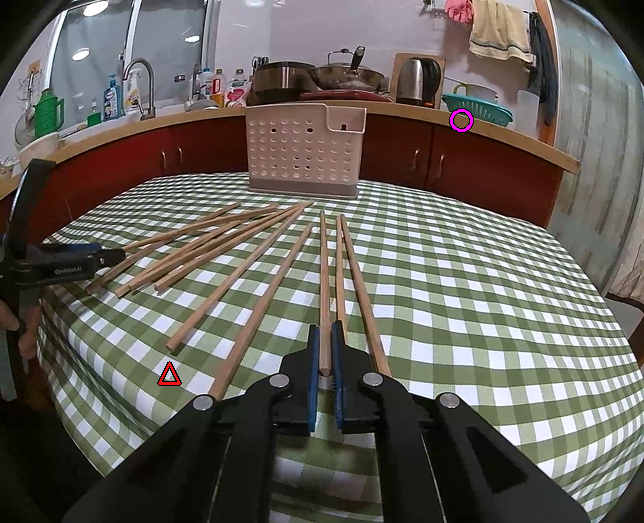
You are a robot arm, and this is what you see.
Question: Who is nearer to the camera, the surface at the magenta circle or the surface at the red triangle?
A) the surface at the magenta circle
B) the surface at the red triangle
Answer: B

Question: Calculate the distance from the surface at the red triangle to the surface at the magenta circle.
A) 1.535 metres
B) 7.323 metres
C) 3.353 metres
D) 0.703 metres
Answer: D

